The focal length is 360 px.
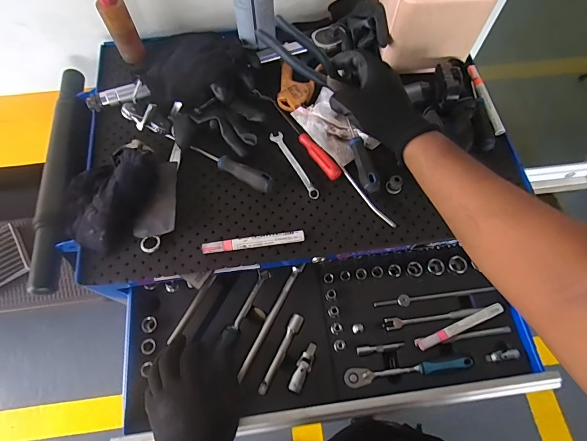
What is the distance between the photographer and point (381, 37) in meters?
0.591

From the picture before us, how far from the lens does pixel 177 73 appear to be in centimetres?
59.0

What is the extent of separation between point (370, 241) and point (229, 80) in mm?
353

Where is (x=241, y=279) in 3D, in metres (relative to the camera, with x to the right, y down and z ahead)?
(-0.085, 0.095, 0.577)

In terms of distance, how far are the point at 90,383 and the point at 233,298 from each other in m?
1.174

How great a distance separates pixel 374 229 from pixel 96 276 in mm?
401

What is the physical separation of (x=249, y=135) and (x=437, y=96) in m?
0.304

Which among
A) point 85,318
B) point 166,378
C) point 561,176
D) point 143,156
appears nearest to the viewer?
point 166,378

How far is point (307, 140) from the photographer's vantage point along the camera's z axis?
0.572 meters

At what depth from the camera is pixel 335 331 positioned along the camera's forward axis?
54.1cm

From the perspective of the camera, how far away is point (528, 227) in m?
0.338

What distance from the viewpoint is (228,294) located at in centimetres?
56.9

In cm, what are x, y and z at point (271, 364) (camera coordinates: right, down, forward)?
(-3.3, 21.3, 52.6)

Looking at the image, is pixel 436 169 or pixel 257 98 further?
pixel 257 98

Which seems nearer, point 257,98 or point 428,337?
point 428,337

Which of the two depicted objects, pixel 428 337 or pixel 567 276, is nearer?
pixel 567 276

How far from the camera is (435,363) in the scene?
52.5cm

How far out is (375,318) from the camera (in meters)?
0.551

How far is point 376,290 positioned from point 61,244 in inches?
20.09

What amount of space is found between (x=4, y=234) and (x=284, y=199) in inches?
43.76

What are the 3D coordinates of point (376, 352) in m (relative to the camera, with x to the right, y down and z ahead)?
(0.123, 0.196, 0.530)

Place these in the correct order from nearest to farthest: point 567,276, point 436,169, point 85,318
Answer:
1. point 567,276
2. point 436,169
3. point 85,318

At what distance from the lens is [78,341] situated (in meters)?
1.406
